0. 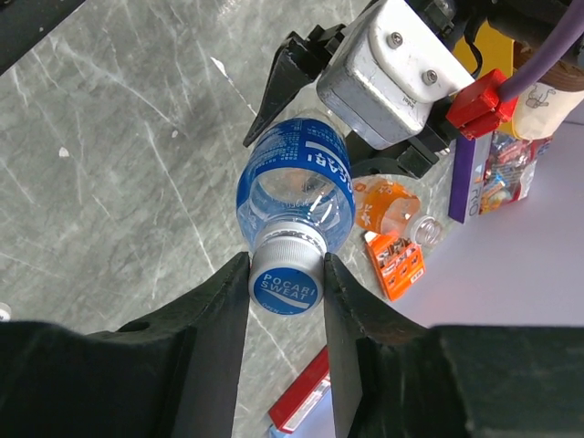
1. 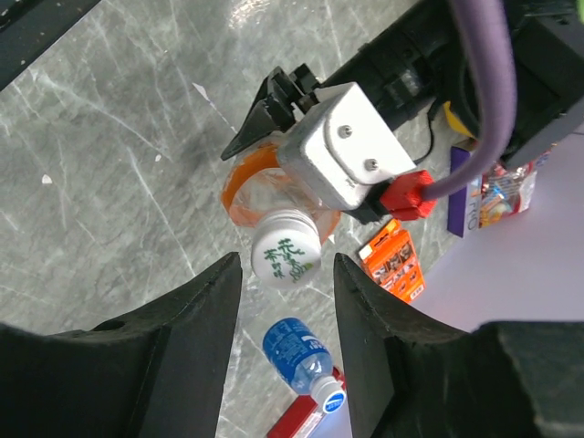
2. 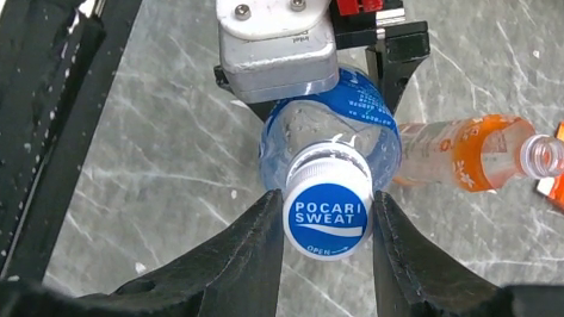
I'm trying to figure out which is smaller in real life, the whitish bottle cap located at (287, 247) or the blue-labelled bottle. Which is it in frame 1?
The whitish bottle cap.
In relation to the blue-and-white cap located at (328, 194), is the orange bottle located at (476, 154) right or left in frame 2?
Right.
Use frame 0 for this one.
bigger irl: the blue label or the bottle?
The bottle.
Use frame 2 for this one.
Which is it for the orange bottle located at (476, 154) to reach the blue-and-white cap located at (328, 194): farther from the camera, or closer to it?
Closer.
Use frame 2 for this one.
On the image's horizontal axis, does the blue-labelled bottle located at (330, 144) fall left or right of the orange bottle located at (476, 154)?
Left.
